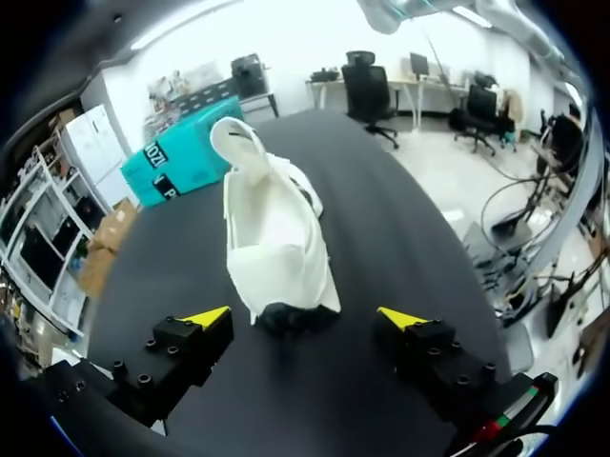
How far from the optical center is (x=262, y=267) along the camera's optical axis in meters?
0.11

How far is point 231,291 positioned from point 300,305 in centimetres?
13.0

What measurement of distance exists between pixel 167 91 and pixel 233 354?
146.11 inches

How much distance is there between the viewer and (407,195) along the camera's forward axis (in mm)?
288

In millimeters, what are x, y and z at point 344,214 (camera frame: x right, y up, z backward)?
(55, 27, -282)

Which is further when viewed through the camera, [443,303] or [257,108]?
[257,108]

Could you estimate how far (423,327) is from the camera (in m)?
0.07

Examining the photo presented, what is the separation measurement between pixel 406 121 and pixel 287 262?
347.0 cm

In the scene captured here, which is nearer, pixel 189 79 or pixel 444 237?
pixel 444 237

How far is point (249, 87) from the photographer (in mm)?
2001

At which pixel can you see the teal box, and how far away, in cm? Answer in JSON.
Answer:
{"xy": [176, 157], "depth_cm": 36.6}

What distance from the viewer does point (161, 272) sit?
274mm

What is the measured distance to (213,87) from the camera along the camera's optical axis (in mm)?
1917

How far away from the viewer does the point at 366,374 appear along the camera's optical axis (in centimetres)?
14.3

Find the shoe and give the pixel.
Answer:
(277,239)

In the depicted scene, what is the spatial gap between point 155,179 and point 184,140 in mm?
146

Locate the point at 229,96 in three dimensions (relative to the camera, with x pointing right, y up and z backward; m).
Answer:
(-1.008, 1.812, -2.066)

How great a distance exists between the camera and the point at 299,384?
5.81 inches

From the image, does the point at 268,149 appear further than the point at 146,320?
Yes
